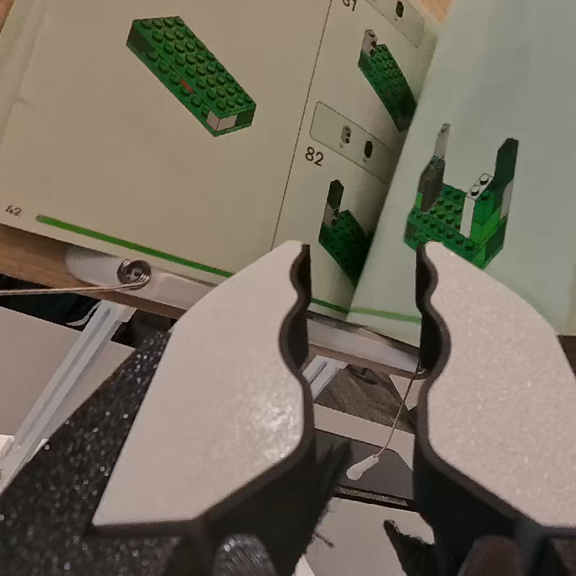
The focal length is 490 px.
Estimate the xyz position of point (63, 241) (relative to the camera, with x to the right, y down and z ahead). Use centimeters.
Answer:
(-7.3, -1.6, 18.2)

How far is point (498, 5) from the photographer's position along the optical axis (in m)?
0.189

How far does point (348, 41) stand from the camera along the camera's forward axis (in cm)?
22.9

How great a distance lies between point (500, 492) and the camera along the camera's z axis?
0.206 ft

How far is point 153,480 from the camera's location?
0.071 m

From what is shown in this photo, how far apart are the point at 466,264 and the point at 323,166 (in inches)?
5.01

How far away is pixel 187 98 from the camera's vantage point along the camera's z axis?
18.8 centimetres

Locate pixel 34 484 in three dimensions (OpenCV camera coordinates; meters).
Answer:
(-0.033, 0.026, 0.073)

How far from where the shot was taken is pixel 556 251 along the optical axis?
0.132m

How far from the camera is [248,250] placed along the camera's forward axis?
20.5 cm

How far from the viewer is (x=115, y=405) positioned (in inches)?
3.32
